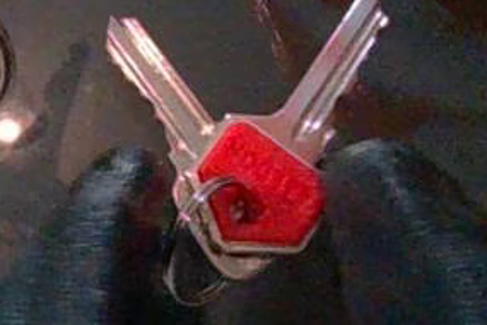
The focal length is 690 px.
**Question:** 4 cm: is the red tag wider than that? Answer yes or no.
**Answer:** No.

**Question:** Depth to the red tag, please. Measure in cm.
**Answer:** 10.0 cm.

